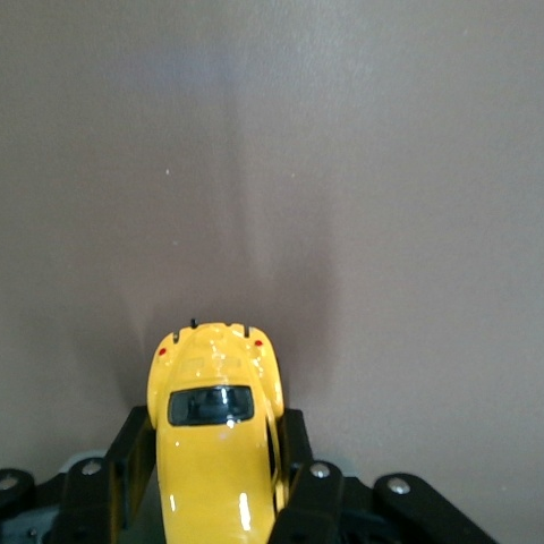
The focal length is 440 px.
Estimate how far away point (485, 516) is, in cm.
16.9
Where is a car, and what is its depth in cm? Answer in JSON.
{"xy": [219, 438], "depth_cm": 13.2}
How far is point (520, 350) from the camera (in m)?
0.16
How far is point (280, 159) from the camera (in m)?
0.16
